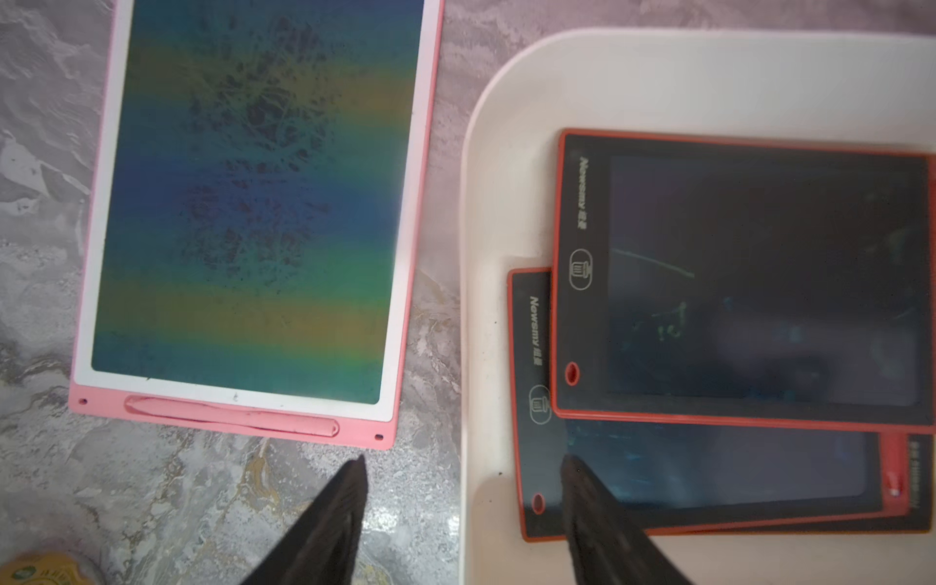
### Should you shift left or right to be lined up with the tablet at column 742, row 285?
Right.

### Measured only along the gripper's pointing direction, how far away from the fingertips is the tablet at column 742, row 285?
About 106 millimetres along the axis.

